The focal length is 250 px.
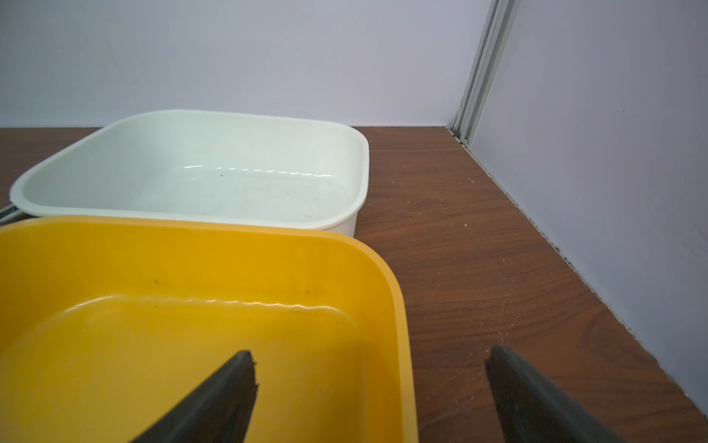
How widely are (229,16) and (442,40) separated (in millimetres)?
322

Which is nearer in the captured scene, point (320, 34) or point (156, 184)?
point (156, 184)

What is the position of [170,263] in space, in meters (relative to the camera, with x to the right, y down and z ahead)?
(-0.136, 0.026, 0.173)

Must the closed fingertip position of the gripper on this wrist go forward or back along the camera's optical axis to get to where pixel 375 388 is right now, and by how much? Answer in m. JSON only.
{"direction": "forward", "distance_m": 0.053}

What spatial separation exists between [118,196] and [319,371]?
242mm

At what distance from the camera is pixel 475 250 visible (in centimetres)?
26.5

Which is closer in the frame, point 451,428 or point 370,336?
point 451,428

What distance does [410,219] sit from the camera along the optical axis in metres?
0.29

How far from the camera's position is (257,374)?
160 millimetres

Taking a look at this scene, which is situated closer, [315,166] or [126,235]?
[126,235]

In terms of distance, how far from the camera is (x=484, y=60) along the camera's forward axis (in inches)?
16.06

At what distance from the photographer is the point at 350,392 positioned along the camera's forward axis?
6.14 inches

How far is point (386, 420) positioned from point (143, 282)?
19.0cm

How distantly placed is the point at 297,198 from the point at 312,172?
37mm

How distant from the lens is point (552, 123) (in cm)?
30.4

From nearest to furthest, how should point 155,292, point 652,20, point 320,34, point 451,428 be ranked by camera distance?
point 451,428 → point 155,292 → point 652,20 → point 320,34

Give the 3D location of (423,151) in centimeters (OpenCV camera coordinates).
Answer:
(10.2, -11.8, 43.5)

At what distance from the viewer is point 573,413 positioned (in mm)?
61

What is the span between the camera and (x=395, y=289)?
144 millimetres

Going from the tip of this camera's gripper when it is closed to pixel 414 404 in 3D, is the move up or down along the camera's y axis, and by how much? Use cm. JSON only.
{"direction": "down", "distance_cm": 2.0}

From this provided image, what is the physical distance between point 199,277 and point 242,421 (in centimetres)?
12.2

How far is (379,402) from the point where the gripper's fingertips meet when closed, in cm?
5.8

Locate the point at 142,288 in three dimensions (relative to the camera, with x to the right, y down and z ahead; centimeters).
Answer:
(-16.6, 4.5, 18.4)

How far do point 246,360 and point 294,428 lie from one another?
0.260 ft

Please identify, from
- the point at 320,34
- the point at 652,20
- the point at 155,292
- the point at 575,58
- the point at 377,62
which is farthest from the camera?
the point at 377,62

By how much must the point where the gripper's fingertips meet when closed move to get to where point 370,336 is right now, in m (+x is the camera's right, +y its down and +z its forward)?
(0.002, 0.022, 0.077)

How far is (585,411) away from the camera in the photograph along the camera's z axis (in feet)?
0.20
